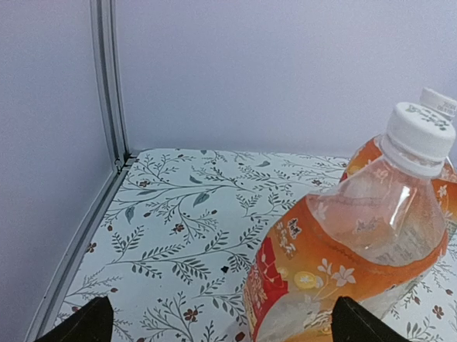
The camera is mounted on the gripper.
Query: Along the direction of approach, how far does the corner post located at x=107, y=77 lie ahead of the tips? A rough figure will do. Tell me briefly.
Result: Around 36 centimeters forward.
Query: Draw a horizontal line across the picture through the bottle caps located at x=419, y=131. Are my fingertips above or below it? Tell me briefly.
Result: The fingertips appear below the bottle caps located at x=419, y=131 in the picture.
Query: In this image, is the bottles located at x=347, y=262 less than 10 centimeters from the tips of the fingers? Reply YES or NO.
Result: YES
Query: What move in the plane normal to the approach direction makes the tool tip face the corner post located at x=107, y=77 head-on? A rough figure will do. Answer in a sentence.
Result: Move 19 centimeters left and 8 centimeters up.
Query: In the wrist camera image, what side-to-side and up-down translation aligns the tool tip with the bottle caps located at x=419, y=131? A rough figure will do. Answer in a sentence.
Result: Move the gripper 7 centimeters right and 7 centimeters up.
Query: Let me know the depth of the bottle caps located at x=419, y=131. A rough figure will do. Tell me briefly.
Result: Around 8 centimeters.
